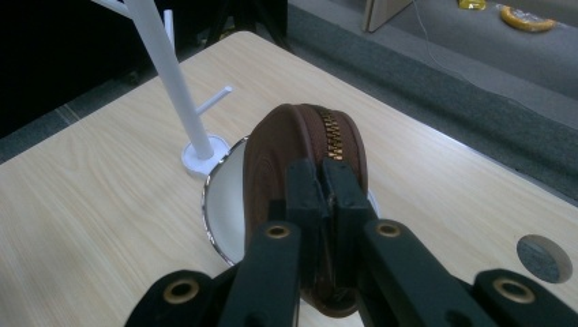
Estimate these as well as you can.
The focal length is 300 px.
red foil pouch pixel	no red foil pouch in this image
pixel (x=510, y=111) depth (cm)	131.5
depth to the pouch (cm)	11.9
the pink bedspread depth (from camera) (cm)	pink bedspread not found
